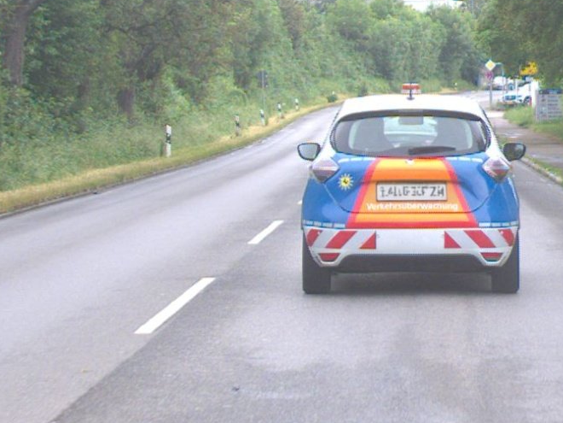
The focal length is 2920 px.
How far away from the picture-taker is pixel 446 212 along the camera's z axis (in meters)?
21.7

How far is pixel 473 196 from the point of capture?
21.6m

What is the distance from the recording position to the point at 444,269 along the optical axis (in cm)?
2159

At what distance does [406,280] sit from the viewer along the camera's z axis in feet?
71.1

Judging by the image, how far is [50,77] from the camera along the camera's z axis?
73978 millimetres

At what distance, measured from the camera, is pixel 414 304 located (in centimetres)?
2266

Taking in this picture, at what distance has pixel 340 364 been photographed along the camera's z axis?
1781 centimetres

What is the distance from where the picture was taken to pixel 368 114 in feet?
72.2

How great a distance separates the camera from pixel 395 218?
2166 cm
